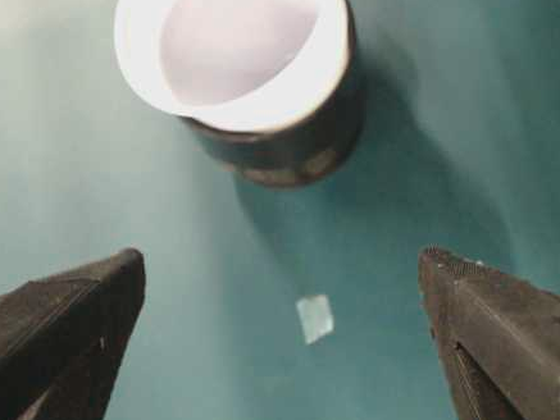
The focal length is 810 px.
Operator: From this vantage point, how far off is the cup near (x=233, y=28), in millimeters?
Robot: The z-distance from the camera to the cup near (x=233, y=28) is 306mm.
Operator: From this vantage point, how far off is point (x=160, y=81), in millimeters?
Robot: The z-distance from the camera to point (x=160, y=81) is 276mm.
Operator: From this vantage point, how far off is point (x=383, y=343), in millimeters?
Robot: The z-distance from the camera to point (x=383, y=343) is 305mm.
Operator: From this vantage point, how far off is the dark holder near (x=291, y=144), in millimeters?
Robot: The z-distance from the camera to the dark holder near (x=291, y=144) is 286mm.
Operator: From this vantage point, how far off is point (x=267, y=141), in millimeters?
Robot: The z-distance from the camera to point (x=267, y=141) is 279mm.
